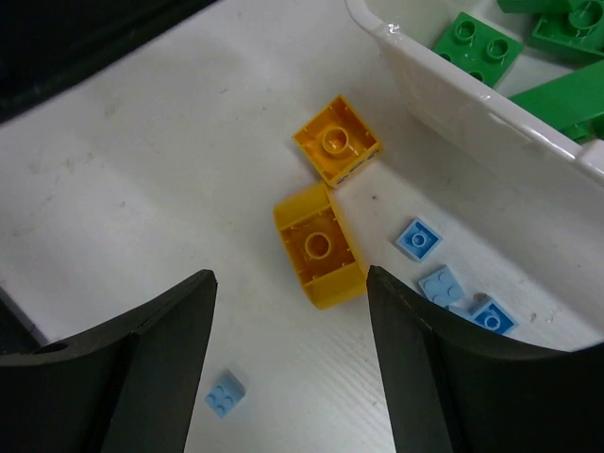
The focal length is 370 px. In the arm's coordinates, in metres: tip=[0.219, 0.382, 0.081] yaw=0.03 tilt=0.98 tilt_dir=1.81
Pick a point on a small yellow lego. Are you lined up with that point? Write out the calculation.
Small yellow lego: at (327, 264)
Spot straight below the gripper: (314, 273)
Error right in the image ~ 0.006 m
Error up in the image ~ 0.005 m
Image right, in the arm's axes = (cos(yaw), sin(yaw)) = (cos(0.03), sin(0.03)) = (1.000, 0.030)
Image up, in the arm's axes = (-sin(yaw), cos(yaw)) = (-0.030, 1.000)
Move = error right * image right + error up * image up = 0.006 * (1.000, 0.030) + 0.005 * (-0.030, 1.000) = (0.006, 0.005) m
New position = tip + move = (0.219, 0.382) + (0.006, 0.005) = (0.225, 0.387) m
Length of the move = sqrt(0.006**2 + 0.005**2) = 0.008 m
Lined up (within 0.02 m)? 0.008 < 0.02, so yes
